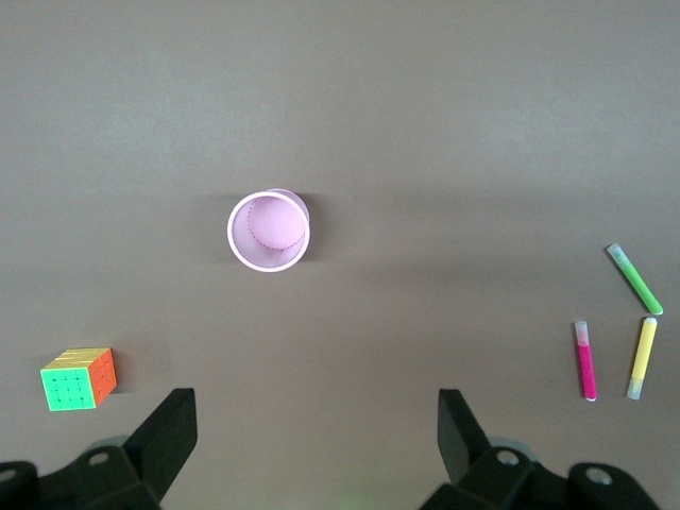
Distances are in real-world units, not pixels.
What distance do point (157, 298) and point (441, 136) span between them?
43.9 centimetres

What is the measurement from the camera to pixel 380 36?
0.50 m

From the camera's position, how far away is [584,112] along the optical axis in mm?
532

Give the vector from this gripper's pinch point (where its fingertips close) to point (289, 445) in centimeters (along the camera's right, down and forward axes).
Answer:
(-7.2, 22.5, 46.8)

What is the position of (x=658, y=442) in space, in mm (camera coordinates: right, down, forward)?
(511, 297, 663)

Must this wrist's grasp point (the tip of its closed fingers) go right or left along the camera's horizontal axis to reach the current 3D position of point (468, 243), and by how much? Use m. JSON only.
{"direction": "right", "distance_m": 0.183}

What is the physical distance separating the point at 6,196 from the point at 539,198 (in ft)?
2.29

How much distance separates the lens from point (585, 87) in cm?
52.4

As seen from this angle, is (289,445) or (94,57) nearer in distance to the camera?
(94,57)

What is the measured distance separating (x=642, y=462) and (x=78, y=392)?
33.93 inches

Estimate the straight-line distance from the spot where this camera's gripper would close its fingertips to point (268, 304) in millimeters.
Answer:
422

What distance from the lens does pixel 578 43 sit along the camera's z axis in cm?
51.1

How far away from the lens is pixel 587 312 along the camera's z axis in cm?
60.2

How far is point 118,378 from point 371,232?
421mm

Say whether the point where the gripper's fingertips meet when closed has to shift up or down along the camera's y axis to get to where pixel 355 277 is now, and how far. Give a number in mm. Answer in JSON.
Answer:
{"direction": "up", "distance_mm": 37}

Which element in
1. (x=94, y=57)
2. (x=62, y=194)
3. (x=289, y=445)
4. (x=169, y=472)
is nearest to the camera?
(x=169, y=472)

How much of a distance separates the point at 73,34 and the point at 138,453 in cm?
55.6

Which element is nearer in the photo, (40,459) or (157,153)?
(157,153)

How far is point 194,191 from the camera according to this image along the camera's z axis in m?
0.53

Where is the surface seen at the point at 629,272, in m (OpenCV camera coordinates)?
(0.408, 0.018, 0.581)

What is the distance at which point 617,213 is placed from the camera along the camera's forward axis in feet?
1.86

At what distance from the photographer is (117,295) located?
562 millimetres

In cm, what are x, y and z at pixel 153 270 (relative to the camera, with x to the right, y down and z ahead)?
(-25.7, 1.5, 55.6)

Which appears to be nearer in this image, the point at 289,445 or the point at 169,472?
the point at 169,472

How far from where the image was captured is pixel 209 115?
513mm

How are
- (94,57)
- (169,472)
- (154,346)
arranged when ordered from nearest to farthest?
(169,472) → (94,57) → (154,346)

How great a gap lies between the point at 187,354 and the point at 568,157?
592 mm
